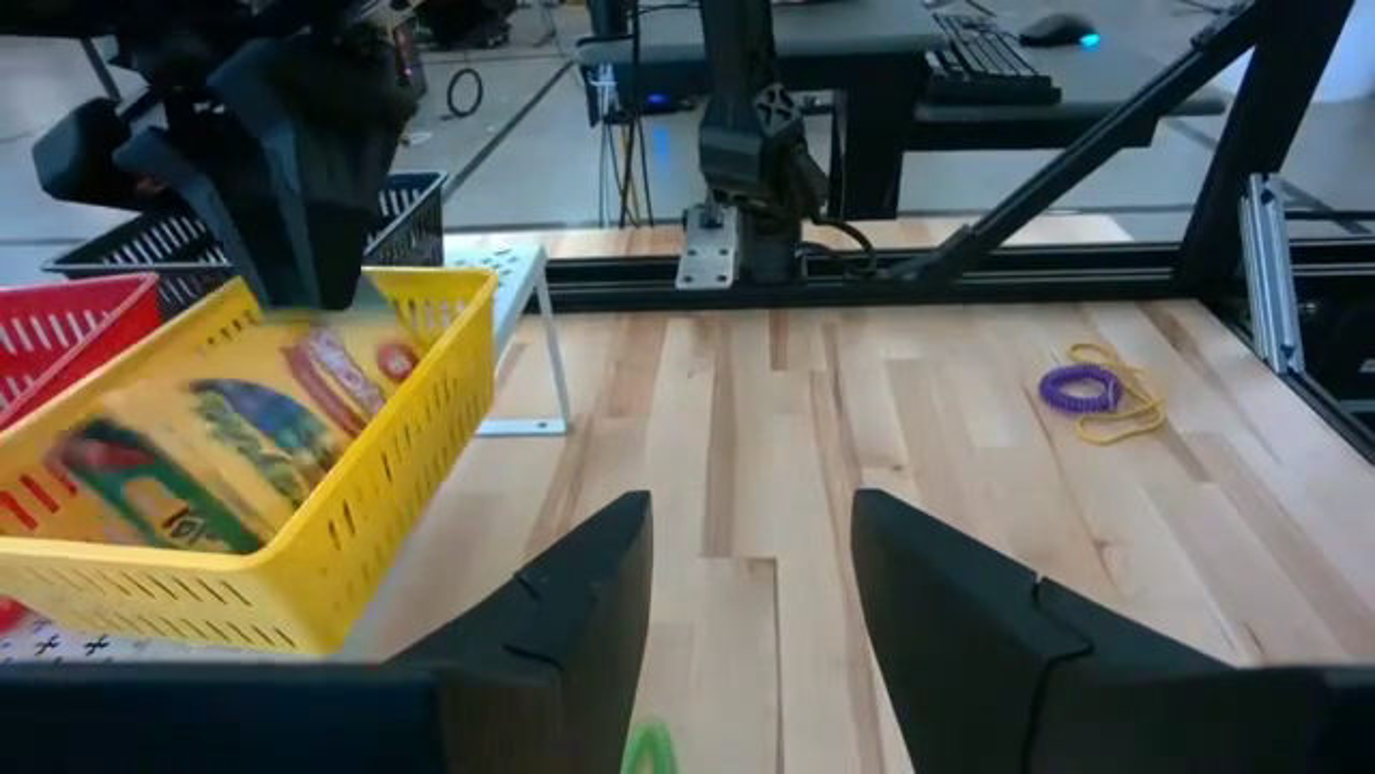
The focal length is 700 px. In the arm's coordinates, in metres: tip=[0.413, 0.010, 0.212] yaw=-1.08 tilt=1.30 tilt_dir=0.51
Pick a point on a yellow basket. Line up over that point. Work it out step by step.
Yellow basket: pixel (280, 598)
Going straight down, the gripper lands: below the picture
Gap right in the picture: about -0.117 m
Gap up in the picture: about 0.031 m
Picture right, in the arm's axes = (cos(yaw), sin(yaw)) = (cos(-1.08), sin(-1.08)) = (0.471, -0.882)
Picture up, in the arm's axes = (-sin(yaw), cos(yaw)) = (0.882, 0.471)
Move = gap right * picture right + gap up * picture up = -0.117 * (0.471, -0.882) + 0.031 * (0.882, 0.471) = (-0.028, 0.118) m
New position = tip + move = (0.413, 0.010) + (-0.028, 0.118) = (0.385, 0.128) m
Length of the move = sqrt((-0.028)^2 + 0.118^2) = 0.121 m
Lined up to begin with (within 0.02 m)? 0.121 >= 0.02, so no
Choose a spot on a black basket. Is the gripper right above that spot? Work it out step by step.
Black basket: pixel (160, 244)
Going straight down, the gripper lands: below the picture
Gap right in the picture: about -0.306 m
Gap up in the picture: about 0.274 m
Picture right, in the arm's axes = (cos(yaw), sin(yaw)) = (cos(-1.08), sin(-1.08)) = (0.471, -0.882)
Picture up, in the arm's axes = (-sin(yaw), cos(yaw)) = (0.882, 0.471)
Move = gap right * picture right + gap up * picture up = -0.306 * (0.471, -0.882) + 0.274 * (0.882, 0.471) = (0.098, 0.399) m
New position = tip + move = (0.413, 0.010) + (0.098, 0.399) = (0.511, 0.409) m
Length of the move = sqrt(0.098^2 + 0.399^2) = 0.411 m
Lined up (within 0.02 m)? 0.411 >= 0.02, so no
